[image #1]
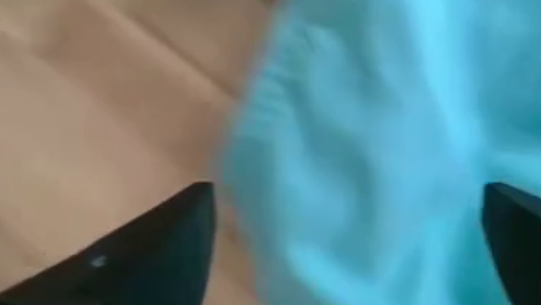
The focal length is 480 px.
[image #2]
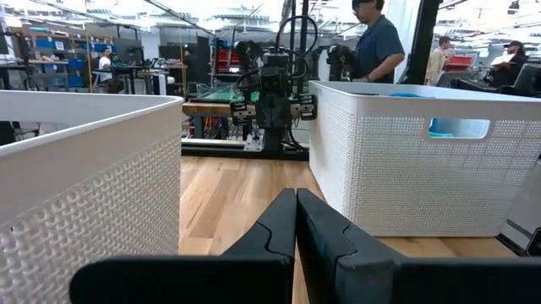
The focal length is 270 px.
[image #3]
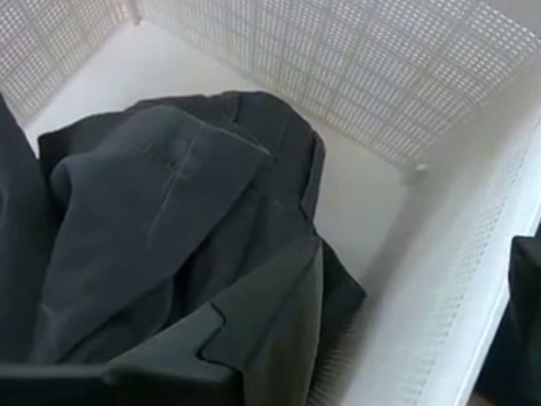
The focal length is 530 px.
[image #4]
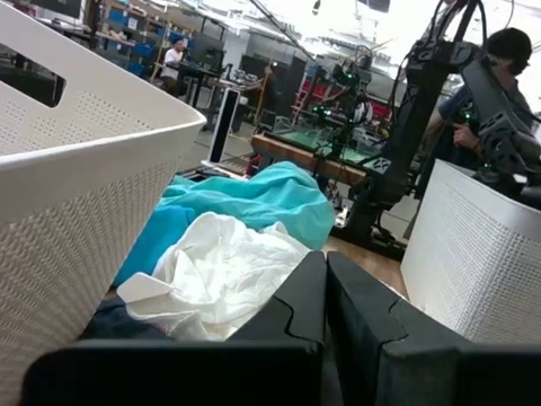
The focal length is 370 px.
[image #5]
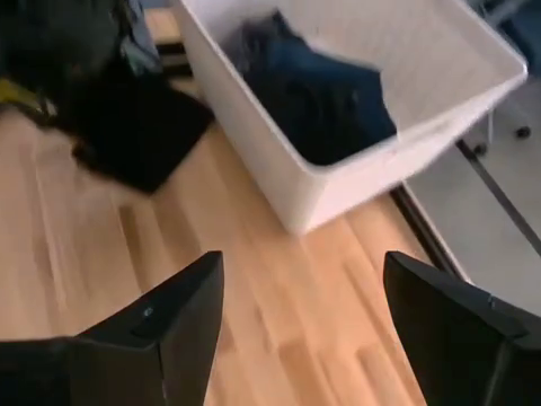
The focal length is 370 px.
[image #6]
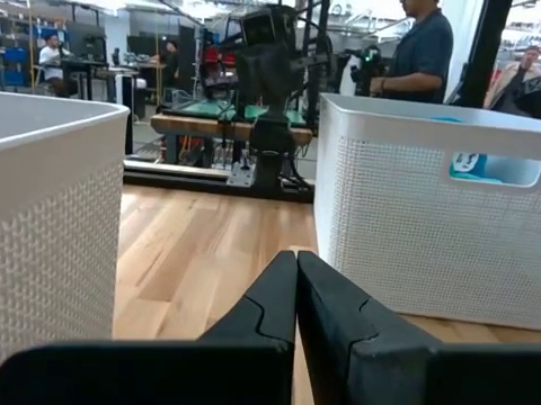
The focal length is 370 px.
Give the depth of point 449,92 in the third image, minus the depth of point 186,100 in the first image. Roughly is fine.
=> 4 centimeters.
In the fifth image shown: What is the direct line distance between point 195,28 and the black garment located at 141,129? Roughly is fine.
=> About 20 centimeters.
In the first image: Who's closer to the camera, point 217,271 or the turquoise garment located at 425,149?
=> The turquoise garment located at 425,149.
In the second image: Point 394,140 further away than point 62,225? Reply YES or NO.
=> YES.
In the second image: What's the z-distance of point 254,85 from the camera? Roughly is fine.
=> About 61 centimeters.
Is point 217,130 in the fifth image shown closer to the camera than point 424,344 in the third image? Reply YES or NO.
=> NO.
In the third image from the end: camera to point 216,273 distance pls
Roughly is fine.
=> About 36 centimeters.
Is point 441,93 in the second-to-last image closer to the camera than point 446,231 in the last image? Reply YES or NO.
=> NO.
